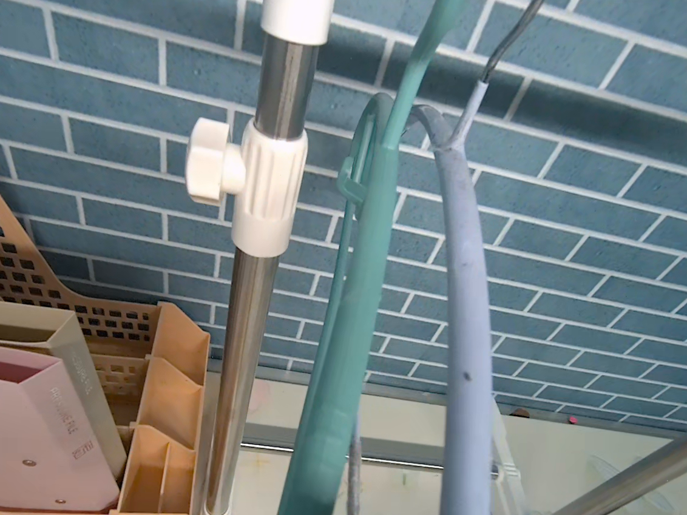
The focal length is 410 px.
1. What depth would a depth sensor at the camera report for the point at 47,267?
Depth: 42.6cm.
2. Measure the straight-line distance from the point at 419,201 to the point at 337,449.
It comes to 36.3cm.
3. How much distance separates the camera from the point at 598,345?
About 62.0cm.
